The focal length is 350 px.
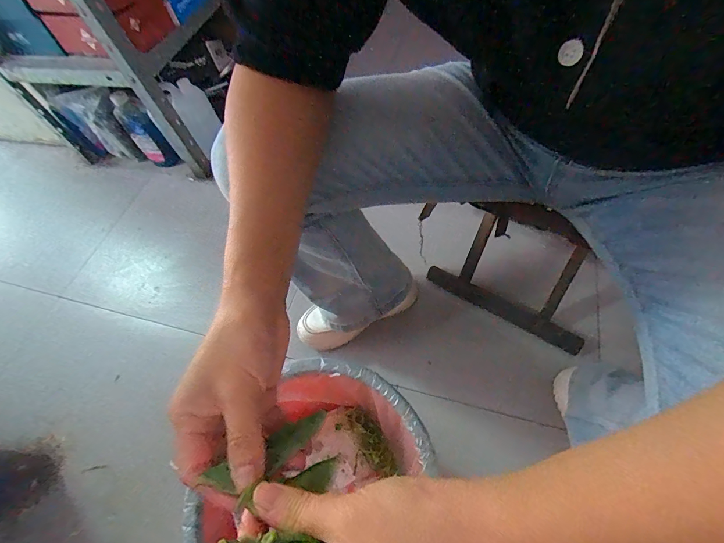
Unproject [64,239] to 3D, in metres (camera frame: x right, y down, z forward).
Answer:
(-0.783, -0.084, 0.923)

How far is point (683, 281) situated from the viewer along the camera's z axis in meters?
0.263

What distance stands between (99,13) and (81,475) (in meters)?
0.845

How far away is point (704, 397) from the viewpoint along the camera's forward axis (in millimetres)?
175

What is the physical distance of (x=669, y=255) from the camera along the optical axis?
281 mm

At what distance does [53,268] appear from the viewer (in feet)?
2.955

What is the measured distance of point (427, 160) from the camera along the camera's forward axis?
38.1cm

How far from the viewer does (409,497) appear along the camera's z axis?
154 millimetres

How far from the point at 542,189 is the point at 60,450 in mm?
900

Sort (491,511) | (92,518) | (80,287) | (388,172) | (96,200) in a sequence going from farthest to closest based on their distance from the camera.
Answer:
(96,200)
(80,287)
(92,518)
(388,172)
(491,511)

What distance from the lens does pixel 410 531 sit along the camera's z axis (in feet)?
0.470

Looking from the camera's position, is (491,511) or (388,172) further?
(388,172)

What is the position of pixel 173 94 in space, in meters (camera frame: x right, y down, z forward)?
(-0.462, -0.434, 0.860)

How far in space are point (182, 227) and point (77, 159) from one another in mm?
553

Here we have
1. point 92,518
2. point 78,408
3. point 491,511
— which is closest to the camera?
point 491,511

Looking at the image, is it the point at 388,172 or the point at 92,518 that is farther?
the point at 92,518

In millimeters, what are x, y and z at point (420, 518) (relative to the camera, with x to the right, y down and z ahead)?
(24, 103, 146)

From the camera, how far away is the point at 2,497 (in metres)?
0.616

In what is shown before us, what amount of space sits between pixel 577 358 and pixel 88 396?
94.2 cm

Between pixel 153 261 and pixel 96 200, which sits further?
pixel 96 200

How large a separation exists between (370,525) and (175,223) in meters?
0.957

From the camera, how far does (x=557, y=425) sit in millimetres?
569

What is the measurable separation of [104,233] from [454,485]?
105.4cm
